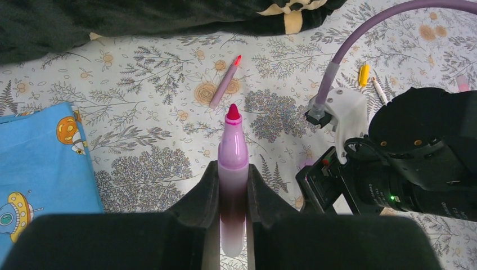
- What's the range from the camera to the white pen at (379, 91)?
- 44.1 cm
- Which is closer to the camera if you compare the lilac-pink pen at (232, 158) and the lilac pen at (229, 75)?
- the lilac-pink pen
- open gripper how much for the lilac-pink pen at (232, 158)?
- 1.3 cm
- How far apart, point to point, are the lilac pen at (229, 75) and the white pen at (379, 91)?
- 28.0 cm
